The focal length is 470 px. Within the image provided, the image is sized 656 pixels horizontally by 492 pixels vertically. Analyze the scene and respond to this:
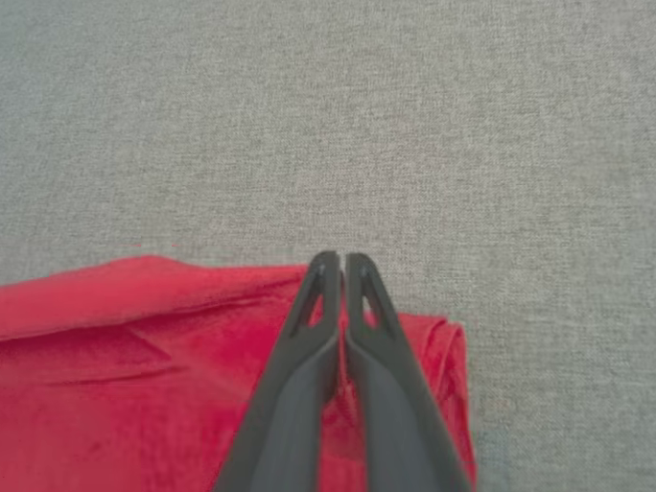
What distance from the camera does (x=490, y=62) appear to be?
0.196 m

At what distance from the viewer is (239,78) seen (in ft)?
0.740

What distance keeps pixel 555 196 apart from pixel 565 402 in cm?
7.1

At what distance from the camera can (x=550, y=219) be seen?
0.170 metres

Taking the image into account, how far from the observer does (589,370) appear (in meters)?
0.154

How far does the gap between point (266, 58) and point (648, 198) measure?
0.567ft

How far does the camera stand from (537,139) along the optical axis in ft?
0.590

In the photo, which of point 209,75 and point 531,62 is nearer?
point 531,62

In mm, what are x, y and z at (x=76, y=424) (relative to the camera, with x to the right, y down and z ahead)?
(-102, 72, 192)

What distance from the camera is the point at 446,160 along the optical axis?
18.6 centimetres

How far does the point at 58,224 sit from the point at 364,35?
0.173 m

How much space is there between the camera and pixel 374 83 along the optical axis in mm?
206

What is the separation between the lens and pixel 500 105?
188mm

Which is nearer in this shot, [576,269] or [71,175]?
[576,269]

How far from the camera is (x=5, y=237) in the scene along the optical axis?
0.231 m

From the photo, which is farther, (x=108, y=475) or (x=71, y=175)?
(x=71, y=175)

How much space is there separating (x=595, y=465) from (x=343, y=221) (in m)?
0.116

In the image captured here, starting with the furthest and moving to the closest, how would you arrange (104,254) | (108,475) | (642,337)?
(104,254) > (108,475) > (642,337)

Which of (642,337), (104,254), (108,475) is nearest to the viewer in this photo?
(642,337)

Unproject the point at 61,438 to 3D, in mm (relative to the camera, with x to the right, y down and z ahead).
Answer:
(-108, 78, 192)

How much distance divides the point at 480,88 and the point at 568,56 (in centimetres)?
3.8

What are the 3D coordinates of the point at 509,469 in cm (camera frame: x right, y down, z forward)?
(5.7, 7.1, 15.2)
